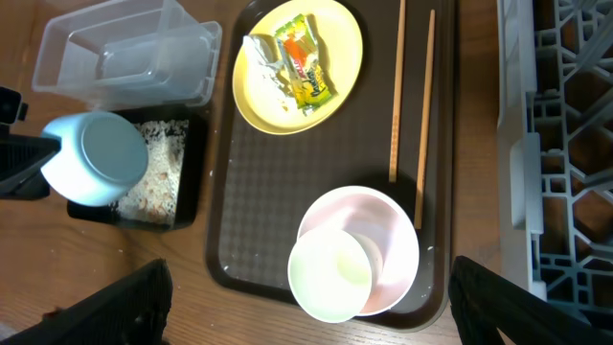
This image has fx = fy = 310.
Ranking the point at column 15, row 111 and the point at column 359, row 273 by depth, the farther comes out as the point at column 15, row 111.
The point at column 572, row 38 sits 27.3 cm from the camera.
Between the point at column 435, row 66 and the point at column 612, row 241, the nearer to the camera turns out to be the point at column 612, row 241.
The depth of the point at column 497, row 134 is 29.3 cm.
Measured from the camera, the point at column 315, row 154 is 37.8 cm away.
